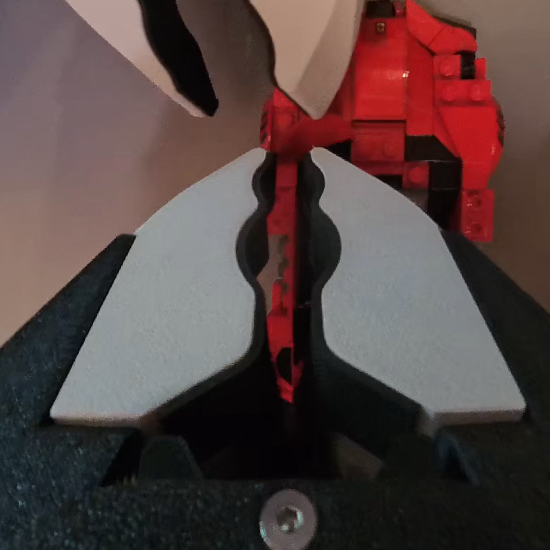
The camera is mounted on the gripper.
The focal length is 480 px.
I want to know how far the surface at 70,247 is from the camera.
about 189 millimetres
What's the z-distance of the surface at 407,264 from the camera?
about 88 millimetres
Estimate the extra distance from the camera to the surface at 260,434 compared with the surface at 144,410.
about 93 millimetres
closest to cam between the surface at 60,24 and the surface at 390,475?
the surface at 390,475
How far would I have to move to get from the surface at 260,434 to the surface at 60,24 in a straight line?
about 162 millimetres
